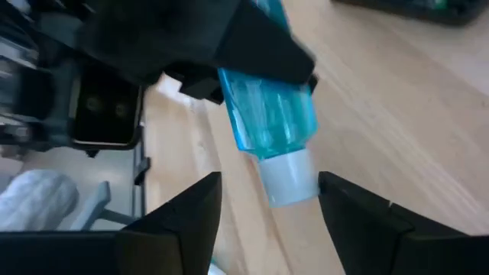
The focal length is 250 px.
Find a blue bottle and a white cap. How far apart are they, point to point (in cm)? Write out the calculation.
Blue bottle: pixel (270, 109), depth ≈ 9.7 cm
White cap: pixel (287, 173), depth ≈ 9.6 cm
Difference across the image ≈ 2.6 cm
Depth difference = 9.7 - 9.6 = 0.1 cm
Total distance = sqrt(difference across the image^2 + depth difference^2) = sqrt(2.6^2 + 0.1^2) = 2.6 cm
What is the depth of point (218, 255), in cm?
27.2
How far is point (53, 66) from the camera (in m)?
0.116
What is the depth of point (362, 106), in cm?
21.5
